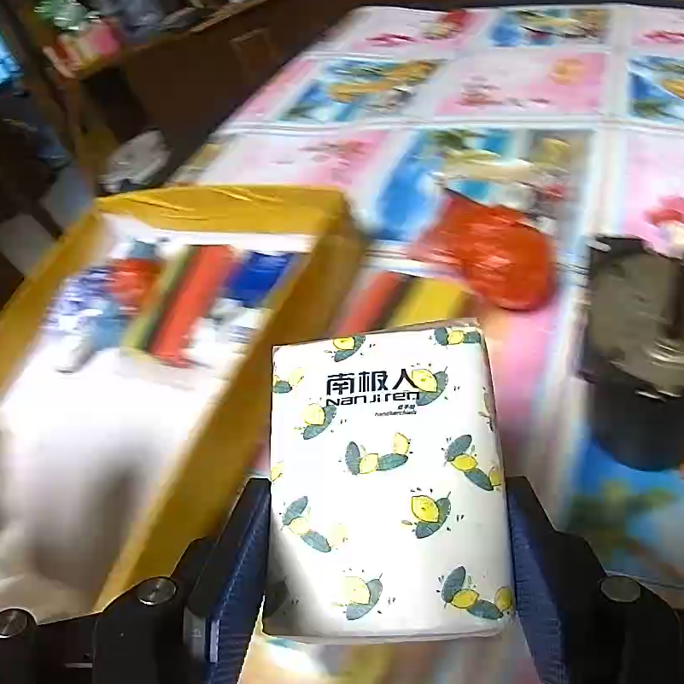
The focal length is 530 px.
Operator: If the image were cropped to keep only x < width / 2, would the grey motor be cut out?
[A] yes
[B] no
Robot: [A] yes
Operator: Should I advise someone starting from the grey motor to search to the right in the image for the lemon-print tissue pack?
[A] no
[B] yes
Robot: [A] no
Operator: Starting from the centre of the picture, which direction leads toward the box located at (226, 206), right or left?
[A] right
[B] left
Robot: [B] left
